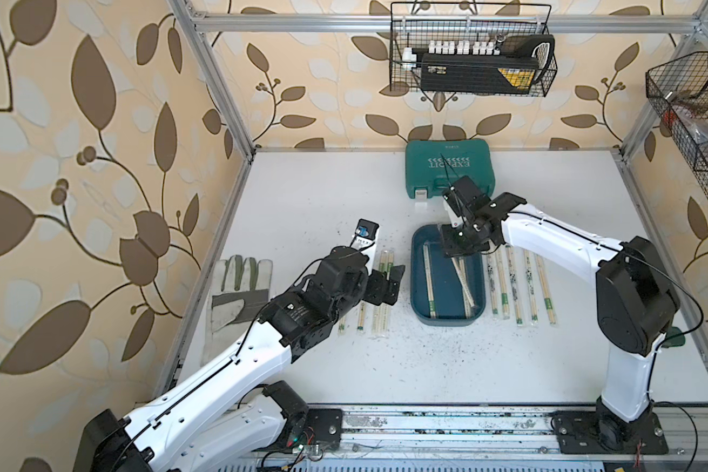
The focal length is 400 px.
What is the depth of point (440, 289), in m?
0.943
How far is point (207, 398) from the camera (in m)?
0.455
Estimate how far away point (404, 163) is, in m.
1.155
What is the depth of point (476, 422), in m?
0.768
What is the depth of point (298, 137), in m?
1.239
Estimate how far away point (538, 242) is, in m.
0.598
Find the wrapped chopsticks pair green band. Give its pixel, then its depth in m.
(360, 328), 0.885 m
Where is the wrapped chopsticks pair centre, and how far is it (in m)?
(380, 295), 0.693 m
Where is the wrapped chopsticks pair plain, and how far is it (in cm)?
(504, 282), 95.2 cm
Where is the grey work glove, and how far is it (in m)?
(242, 284), 0.944 m
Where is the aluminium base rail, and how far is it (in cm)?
(538, 431), 76.5 cm
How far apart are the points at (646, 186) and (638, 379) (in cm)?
78.4
